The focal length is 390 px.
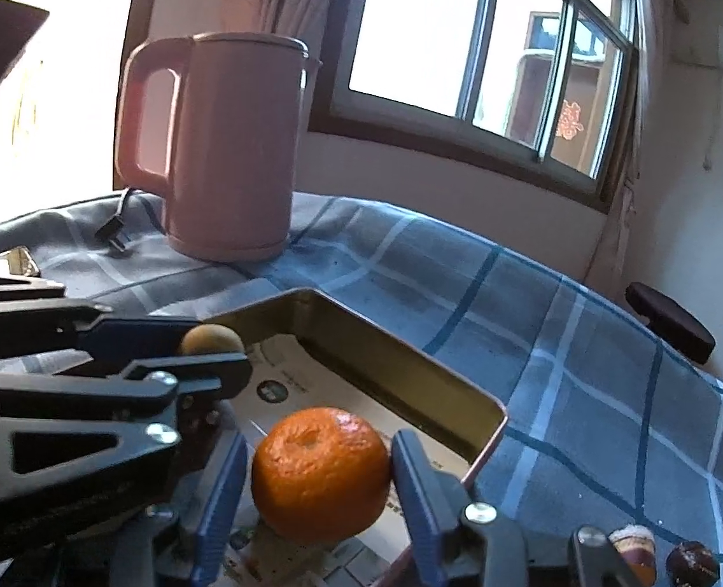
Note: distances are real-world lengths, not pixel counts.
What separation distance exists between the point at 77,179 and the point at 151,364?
3.754 feet

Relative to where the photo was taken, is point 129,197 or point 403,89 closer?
point 129,197

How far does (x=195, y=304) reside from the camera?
281 mm

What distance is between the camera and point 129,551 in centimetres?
5.3

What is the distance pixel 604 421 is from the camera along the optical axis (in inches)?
10.16

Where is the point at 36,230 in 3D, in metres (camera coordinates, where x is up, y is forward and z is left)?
(0.080, 0.302, 0.336)

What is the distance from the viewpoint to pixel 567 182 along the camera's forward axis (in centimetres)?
176.0

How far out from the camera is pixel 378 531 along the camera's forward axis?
0.496ft

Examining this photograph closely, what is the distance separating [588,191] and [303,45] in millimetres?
2113

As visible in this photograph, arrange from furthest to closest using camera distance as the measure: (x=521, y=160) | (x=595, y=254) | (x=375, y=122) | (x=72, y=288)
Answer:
(x=595, y=254) > (x=521, y=160) > (x=375, y=122) > (x=72, y=288)

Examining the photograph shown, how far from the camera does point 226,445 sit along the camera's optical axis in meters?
0.099

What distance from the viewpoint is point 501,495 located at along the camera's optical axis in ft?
0.601

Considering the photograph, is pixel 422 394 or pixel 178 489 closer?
pixel 178 489

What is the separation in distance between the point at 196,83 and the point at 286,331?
0.818 ft

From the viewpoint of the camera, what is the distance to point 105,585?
0.161ft

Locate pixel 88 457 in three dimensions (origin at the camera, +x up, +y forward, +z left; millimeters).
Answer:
(-32, 59, 55)

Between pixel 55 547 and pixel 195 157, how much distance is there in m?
0.351

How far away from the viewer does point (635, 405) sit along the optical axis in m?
0.276

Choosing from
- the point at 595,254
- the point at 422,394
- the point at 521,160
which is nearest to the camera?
the point at 422,394

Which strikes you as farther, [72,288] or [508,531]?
[72,288]

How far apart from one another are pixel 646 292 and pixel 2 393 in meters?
2.288

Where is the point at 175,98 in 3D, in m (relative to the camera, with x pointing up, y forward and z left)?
(0.198, 0.317, 0.173)

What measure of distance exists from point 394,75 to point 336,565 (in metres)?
1.401
